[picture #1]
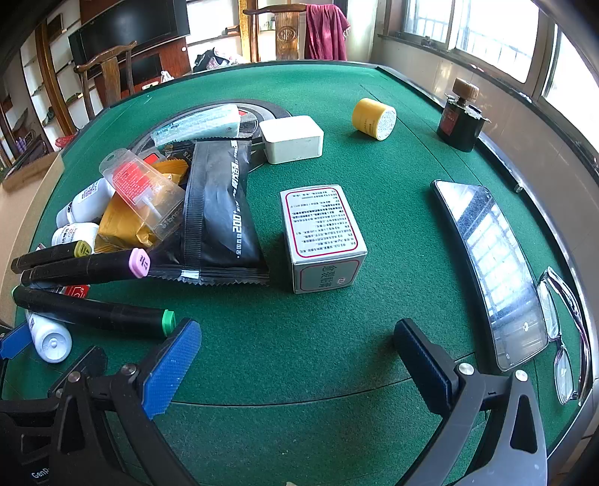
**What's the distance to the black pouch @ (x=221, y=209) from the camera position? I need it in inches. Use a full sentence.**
From where the picture was taken, the black pouch @ (x=221, y=209) is about 4.6 in away.

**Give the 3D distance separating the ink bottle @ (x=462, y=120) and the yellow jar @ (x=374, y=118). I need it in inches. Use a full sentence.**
In the real scene, the ink bottle @ (x=462, y=120) and the yellow jar @ (x=374, y=118) are separated by 5.1 in, point to point.

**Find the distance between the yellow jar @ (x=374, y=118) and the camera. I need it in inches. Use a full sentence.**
The camera sees the yellow jar @ (x=374, y=118) at a depth of 7.3 in.

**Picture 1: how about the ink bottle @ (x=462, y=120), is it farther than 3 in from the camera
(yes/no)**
yes

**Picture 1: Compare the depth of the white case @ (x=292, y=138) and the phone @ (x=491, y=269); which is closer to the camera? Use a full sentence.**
Depth-wise, of the white case @ (x=292, y=138) and the phone @ (x=491, y=269), the nearer is the phone.

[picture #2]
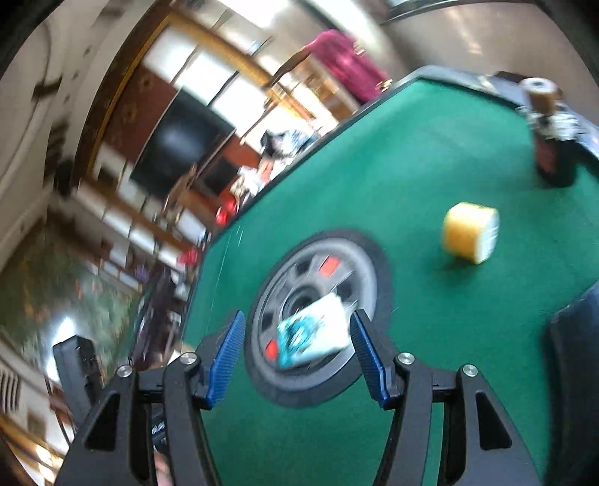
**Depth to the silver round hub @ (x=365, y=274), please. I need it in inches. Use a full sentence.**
The camera sees the silver round hub @ (x=365, y=274) at a depth of 9.2 in.

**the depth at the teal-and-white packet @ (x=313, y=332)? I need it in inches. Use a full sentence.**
As far as I can tell, the teal-and-white packet @ (x=313, y=332) is 8.4 in from the camera.

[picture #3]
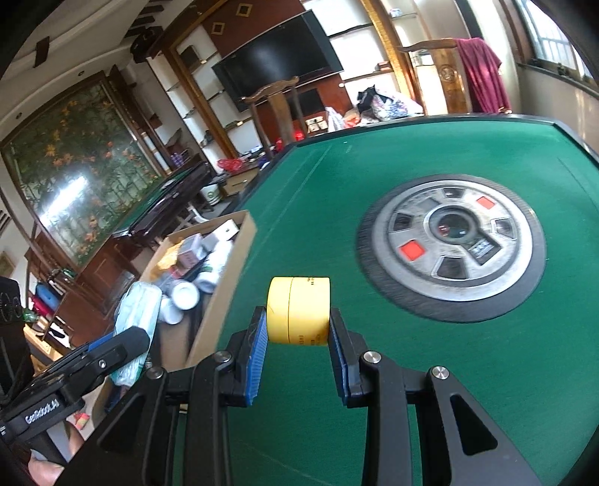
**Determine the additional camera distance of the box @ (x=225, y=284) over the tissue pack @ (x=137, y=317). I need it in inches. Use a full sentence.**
Seen from the camera, the box @ (x=225, y=284) lies further off than the tissue pack @ (x=137, y=317) by about 5.7 in.

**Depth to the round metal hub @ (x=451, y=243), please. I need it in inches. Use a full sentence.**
Looking through the camera, the round metal hub @ (x=451, y=243) is about 7.8 in away.

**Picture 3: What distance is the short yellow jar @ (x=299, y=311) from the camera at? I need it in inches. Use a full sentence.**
From the lens, the short yellow jar @ (x=299, y=311) is about 4.3 in away.

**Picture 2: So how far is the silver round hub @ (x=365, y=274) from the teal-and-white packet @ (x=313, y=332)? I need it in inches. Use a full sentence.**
The distance of the silver round hub @ (x=365, y=274) from the teal-and-white packet @ (x=313, y=332) is about 3.1 in.

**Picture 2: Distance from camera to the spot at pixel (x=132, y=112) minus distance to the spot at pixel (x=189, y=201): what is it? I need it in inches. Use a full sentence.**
The depth gap between the spot at pixel (x=189, y=201) and the farther spot at pixel (x=132, y=112) is 20.3 in.

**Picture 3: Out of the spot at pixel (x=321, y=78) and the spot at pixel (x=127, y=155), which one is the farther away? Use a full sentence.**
Given the spot at pixel (x=321, y=78) and the spot at pixel (x=127, y=155), the farther one from the lens is the spot at pixel (x=127, y=155).

